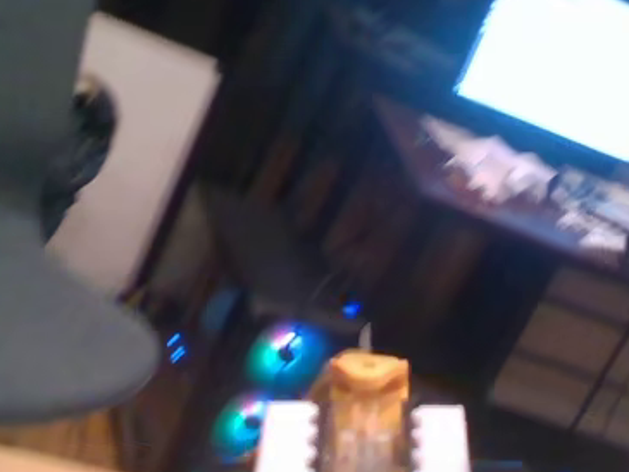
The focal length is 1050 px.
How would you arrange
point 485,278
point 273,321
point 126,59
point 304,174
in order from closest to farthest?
point 273,321 → point 126,59 → point 485,278 → point 304,174

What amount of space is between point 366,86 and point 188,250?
3.061ft

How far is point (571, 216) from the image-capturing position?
6.673 ft

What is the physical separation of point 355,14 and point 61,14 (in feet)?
4.969

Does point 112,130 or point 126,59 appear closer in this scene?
point 112,130

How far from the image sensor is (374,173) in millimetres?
2399

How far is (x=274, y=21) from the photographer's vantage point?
2954 millimetres

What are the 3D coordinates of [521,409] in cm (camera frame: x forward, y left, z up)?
(275.0, -54.2, -45.3)

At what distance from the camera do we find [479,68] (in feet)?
7.087

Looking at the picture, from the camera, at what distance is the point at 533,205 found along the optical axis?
200.0cm

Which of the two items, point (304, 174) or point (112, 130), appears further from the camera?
point (304, 174)

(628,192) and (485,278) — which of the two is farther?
(485,278)

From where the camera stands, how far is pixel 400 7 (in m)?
2.973

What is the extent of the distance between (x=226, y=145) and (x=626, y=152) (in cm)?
124.6

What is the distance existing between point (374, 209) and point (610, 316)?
0.745 metres

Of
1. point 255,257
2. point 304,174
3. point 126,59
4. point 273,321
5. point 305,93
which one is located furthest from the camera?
point 305,93

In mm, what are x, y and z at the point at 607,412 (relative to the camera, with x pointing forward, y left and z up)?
(2789, -781, -471)

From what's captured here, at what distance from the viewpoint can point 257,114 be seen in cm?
303.9

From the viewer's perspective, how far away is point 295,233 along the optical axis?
7.129ft

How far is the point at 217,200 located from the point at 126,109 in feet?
1.036

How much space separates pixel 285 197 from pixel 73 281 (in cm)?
132.2

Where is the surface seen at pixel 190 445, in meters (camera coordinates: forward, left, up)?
(1.821, 0.208, -0.353)

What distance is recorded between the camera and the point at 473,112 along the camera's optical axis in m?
2.242
